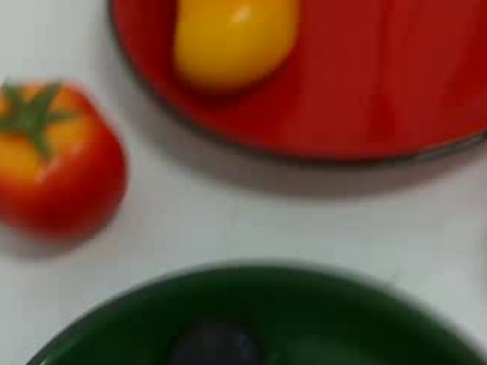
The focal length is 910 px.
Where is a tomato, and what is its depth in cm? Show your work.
Location: (44, 158)
Endpoints: (43, 84), (43, 236)
Size in pixels = 236 - 84 = 152 px
True size ≈ 6.1 cm
Distance from the camera = focal length × true size / size in pixels = 910 × 6.1 / 152 = 36.5 cm
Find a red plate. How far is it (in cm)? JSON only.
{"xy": [441, 32], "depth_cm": 44.5}
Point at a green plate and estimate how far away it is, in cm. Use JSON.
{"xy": [340, 338], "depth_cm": 35.4}
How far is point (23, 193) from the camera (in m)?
0.357
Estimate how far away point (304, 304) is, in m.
0.350
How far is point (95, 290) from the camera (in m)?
0.390
